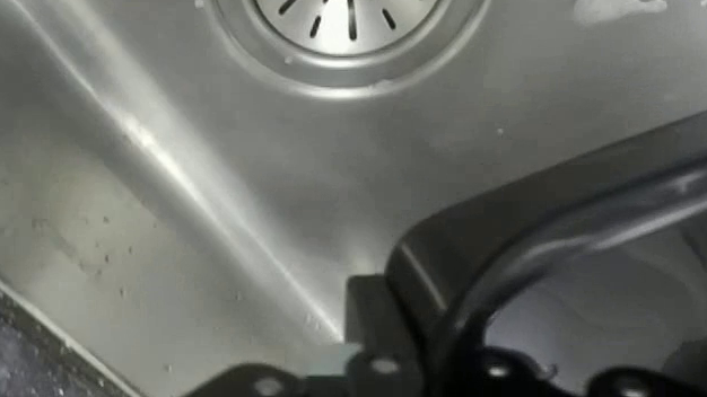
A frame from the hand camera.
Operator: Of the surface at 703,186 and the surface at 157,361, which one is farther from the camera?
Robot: surface at 157,361
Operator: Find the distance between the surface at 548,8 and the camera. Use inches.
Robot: 13.6
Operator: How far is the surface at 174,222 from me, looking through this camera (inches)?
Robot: 15.7
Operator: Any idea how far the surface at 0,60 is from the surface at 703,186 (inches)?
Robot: 10.8
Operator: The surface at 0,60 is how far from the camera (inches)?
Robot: 13.0
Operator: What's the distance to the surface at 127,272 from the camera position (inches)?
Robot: 14.4
